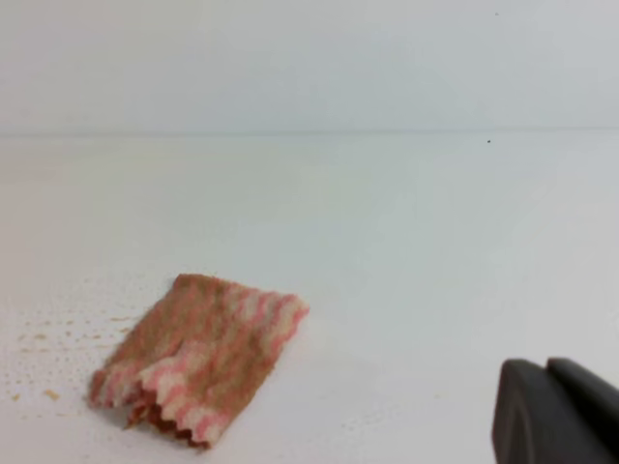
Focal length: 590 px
The rag at pixel (201, 355) to the spot at (507, 289), how far (cm)? No need to be exact. Answer in a sentence. A string stretched from the rag at pixel (201, 355) to the spot at (507, 289) would measure 24 centimetres.
What's the 3D distance the spot at (151, 149) to the spot at (136, 197) (cm)? No need to be exact. Reply in plain English. Straight-line distance, the spot at (151, 149) to the spot at (136, 197): 10 centimetres.
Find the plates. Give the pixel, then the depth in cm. I don't see any plates in this image.
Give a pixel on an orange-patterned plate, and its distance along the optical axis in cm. I don't see the orange-patterned plate anywhere in the frame.
Quick one: depth of the spot at (480, 109) (cm)? No need to be exact. Answer in a sentence. The camera sees the spot at (480, 109) at a depth of 68 centimetres.
